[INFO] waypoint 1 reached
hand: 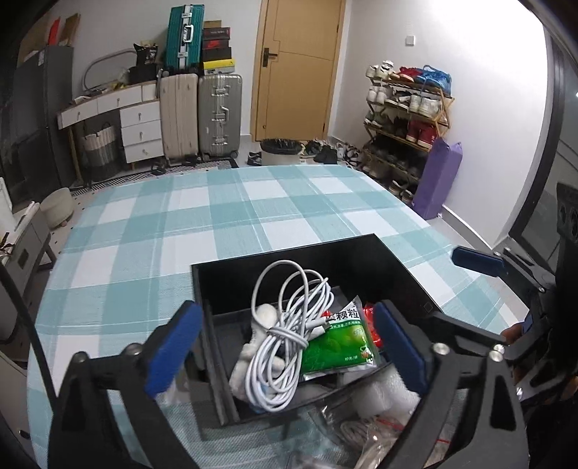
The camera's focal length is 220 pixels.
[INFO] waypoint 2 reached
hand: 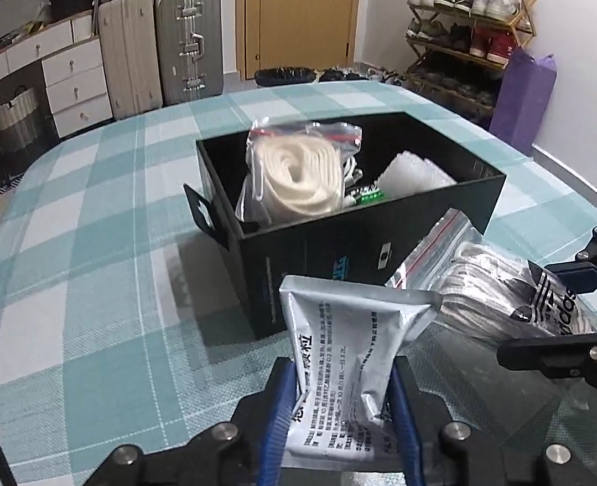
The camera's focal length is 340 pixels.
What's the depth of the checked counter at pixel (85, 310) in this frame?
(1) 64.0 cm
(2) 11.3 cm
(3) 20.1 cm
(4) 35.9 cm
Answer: (3)
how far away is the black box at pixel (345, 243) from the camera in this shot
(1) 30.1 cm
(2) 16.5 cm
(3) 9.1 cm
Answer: (2)
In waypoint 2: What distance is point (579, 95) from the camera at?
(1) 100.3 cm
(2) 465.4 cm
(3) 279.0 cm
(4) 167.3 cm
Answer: (1)
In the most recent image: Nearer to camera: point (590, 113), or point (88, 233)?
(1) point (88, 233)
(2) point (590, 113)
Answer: (1)
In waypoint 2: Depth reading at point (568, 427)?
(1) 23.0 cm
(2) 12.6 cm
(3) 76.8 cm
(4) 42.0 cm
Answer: (2)
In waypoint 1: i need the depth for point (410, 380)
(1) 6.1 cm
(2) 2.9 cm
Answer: (1)
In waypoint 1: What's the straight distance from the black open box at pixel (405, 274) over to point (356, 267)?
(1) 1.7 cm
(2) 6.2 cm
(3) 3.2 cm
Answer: (2)
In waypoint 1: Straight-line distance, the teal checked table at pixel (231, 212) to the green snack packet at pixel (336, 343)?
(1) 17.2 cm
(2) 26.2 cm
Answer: (2)
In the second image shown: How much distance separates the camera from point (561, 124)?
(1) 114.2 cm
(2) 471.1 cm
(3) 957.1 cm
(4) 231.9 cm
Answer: (1)
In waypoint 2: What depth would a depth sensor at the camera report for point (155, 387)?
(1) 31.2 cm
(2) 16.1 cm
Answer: (2)
